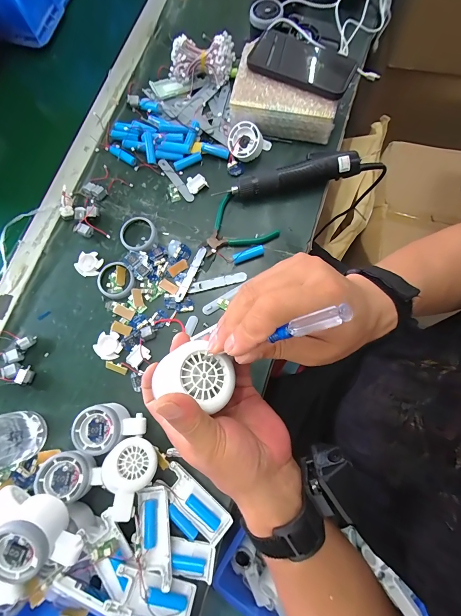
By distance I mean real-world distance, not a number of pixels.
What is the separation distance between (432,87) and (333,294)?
3.971ft

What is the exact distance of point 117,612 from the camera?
310 millimetres

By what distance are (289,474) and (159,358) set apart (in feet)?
0.826

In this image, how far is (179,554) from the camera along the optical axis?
0.365 m

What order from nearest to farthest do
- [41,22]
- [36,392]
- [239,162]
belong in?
[36,392], [239,162], [41,22]

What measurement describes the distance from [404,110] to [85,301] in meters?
1.279

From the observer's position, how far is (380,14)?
21.78 inches

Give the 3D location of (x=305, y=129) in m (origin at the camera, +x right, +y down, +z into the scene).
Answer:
(0.123, -0.291, 0.477)

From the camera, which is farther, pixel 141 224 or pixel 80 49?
pixel 80 49

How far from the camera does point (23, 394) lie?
1.393 feet

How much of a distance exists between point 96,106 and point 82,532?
2.127 feet

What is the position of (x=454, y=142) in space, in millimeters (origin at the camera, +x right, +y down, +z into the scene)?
(868, -639, 1129)

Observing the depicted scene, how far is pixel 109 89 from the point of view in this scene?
20.78 inches

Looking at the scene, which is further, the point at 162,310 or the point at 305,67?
the point at 305,67

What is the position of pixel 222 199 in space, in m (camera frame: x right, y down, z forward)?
(-0.013, -0.178, 0.479)

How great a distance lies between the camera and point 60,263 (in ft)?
1.547

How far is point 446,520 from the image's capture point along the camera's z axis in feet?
0.675

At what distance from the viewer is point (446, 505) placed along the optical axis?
212mm

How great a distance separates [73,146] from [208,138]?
0.766 ft

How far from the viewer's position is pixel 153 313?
448 millimetres

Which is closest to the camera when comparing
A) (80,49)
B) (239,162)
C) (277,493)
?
(277,493)

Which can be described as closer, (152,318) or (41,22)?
(152,318)

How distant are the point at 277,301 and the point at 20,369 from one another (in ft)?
1.404
